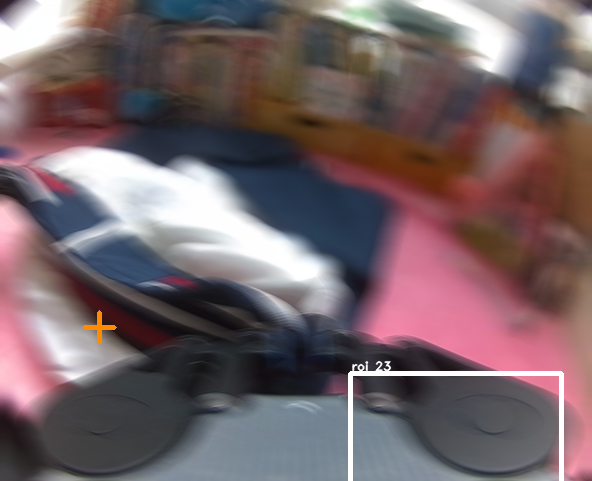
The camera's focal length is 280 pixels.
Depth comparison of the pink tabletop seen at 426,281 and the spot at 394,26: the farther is the spot at 394,26.
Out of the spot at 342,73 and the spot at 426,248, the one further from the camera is the spot at 342,73.
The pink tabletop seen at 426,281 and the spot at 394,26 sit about 51.7 cm from each other.
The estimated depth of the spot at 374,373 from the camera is 6.8 cm.
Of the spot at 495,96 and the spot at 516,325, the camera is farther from the spot at 495,96.
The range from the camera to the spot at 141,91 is 48.1 cm.
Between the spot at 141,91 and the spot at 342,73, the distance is 45.5 cm.
